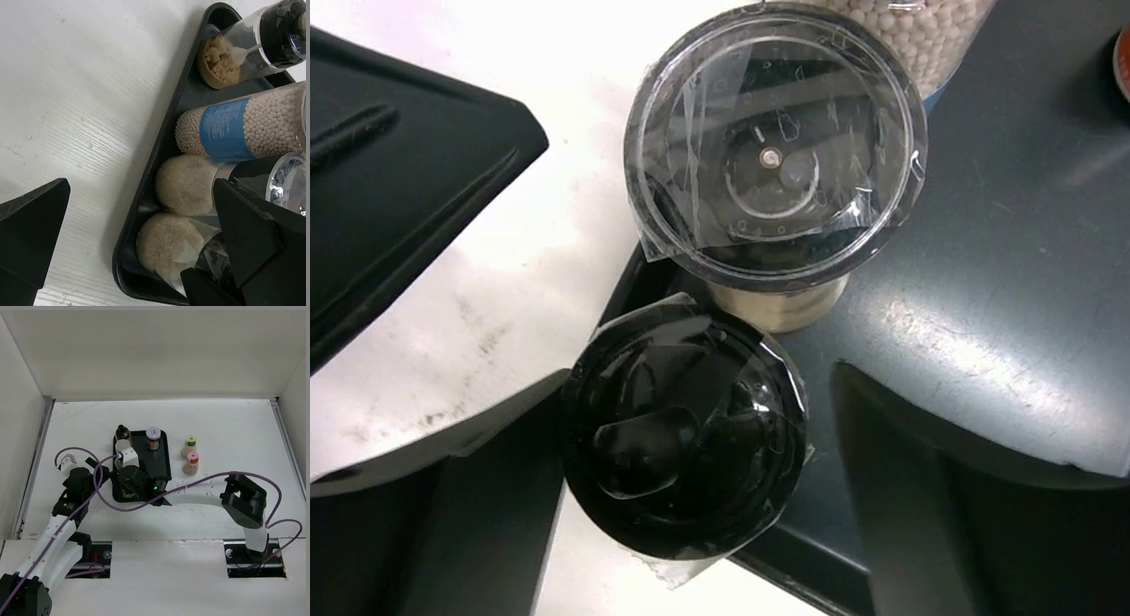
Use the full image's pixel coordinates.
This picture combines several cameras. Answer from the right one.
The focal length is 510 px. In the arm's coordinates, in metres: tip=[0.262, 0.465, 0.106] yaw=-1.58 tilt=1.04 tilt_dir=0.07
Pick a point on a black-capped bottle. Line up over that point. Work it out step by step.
Black-capped bottle: pixel (681, 443)
Spot straight below the gripper: (705, 377)
Gap right in the image ~ -0.001 m
Gap up in the image ~ -0.017 m
Image right, in the arm's axes = (cos(yaw), sin(yaw)) = (cos(-1.58), sin(-1.58)) = (-0.009, -1.000)
Image up, in the arm's axes = (-sin(yaw), cos(yaw)) = (1.000, -0.009)
Move = gap right * image right + gap up * image up = -0.001 * (-0.009, -1.000) + (-0.017) * (1.000, -0.009) = (-0.017, 0.001) m
New position = tip + move = (0.262, 0.465) + (-0.017, 0.001) = (0.245, 0.466) m
Length of the move = sqrt((-0.017)**2 + 0.001**2) = 0.017 m
Lined up before moving (within 0.02 m)? 0.017 < 0.02, so yes
